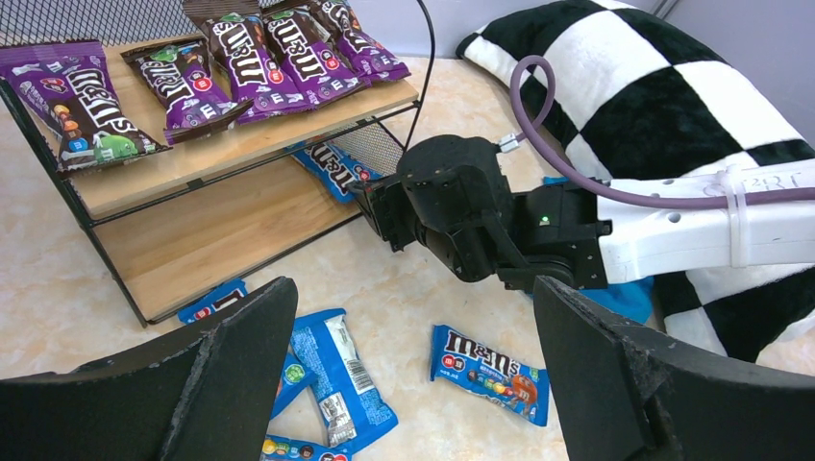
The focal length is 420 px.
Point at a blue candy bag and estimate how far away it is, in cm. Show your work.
Pixel: (493, 376)
Edges: (481, 396), (499, 354)
Apparent size = √((499 - 481)² + (396 - 354)²) = 46 px
Physical size ≈ 4.6 cm
Depth = focal length · physical size / apparent size = 420 · 4.6 / 46 = 42.0 cm
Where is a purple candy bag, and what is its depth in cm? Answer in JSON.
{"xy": [228, 19], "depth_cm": 34.0}
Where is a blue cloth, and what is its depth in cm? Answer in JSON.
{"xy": [624, 298], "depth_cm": 48.7}
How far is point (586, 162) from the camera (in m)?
0.612
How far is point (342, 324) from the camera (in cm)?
40.9
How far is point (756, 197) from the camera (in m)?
0.245
